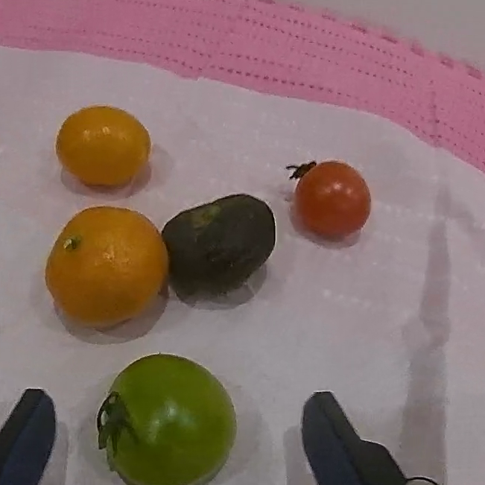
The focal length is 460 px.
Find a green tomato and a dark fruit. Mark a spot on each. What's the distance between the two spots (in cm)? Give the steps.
Green tomato: pixel (170, 423), depth ≈ 11.0 cm
Dark fruit: pixel (220, 244), depth ≈ 14.8 cm
Difference across the image ≈ 4.9 cm
Depth difference = 14.8 - 11.0 = 3.8 cm
Straight-line distance = √(difference across the image² + depth difference²) = √(4.9² + 3.8²) = 6.2 cm
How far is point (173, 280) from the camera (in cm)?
17.1
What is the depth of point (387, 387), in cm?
14.7
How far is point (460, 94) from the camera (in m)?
0.265
